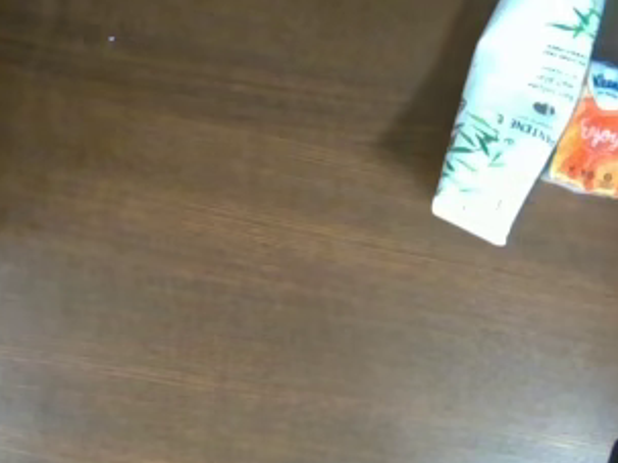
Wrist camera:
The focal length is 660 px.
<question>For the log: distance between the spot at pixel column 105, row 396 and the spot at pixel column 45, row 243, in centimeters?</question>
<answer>10.4 centimeters.</answer>
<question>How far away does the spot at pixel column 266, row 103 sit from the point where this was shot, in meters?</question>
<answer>0.417 meters.</answer>
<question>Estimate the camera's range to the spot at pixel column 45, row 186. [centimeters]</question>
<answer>40.7 centimeters.</answer>
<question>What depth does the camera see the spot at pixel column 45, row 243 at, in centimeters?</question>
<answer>40.8 centimeters.</answer>
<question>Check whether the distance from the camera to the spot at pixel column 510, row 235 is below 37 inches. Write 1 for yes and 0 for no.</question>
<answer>1</answer>
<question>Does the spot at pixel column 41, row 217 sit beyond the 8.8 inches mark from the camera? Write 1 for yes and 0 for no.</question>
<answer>1</answer>
